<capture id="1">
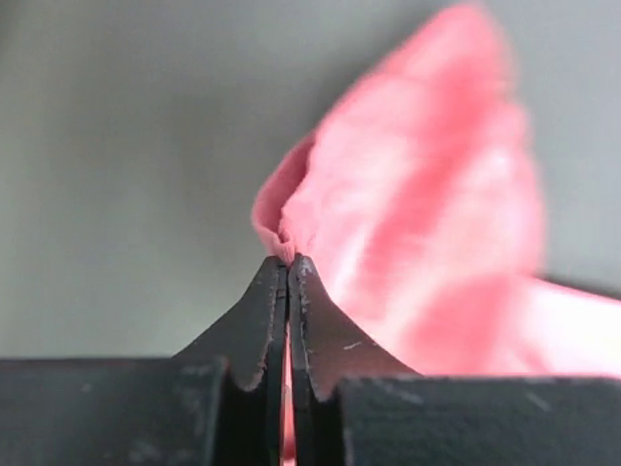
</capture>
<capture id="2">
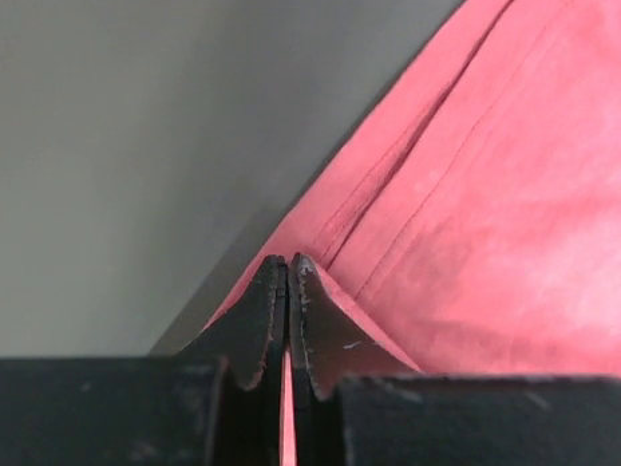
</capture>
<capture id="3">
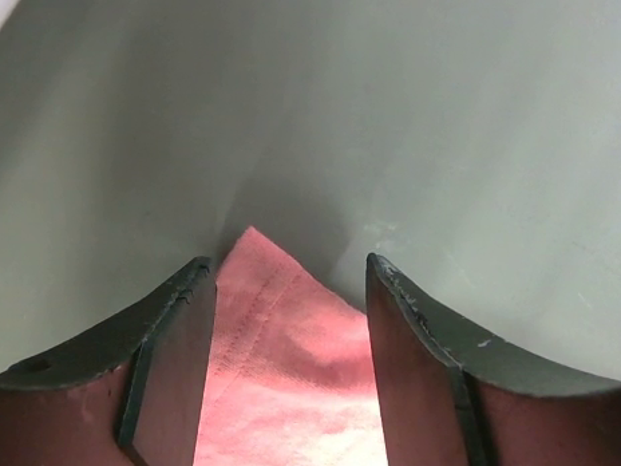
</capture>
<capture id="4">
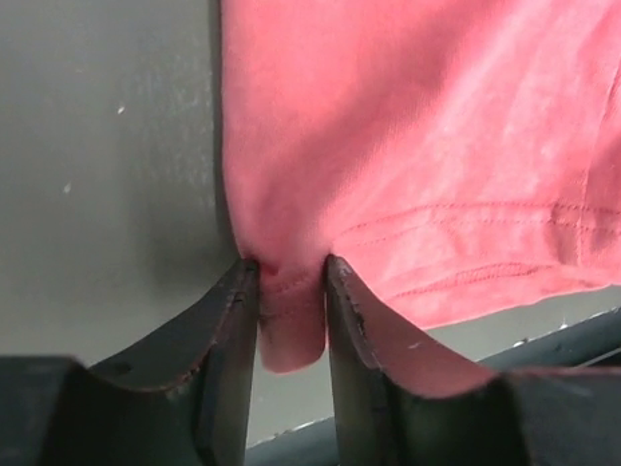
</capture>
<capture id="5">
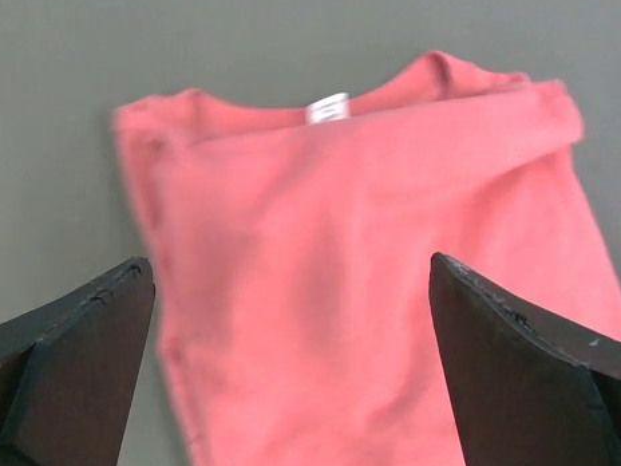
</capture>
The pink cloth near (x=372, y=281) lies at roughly 0.255 m from the camera.
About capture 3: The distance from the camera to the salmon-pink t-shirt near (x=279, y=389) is 0.162 m.
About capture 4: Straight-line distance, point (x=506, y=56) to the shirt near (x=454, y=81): 0.024 m.
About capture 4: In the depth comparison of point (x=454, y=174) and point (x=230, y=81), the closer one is point (x=230, y=81).
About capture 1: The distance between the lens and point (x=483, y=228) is 0.252 m.
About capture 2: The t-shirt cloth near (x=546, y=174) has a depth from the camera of 0.182 m.
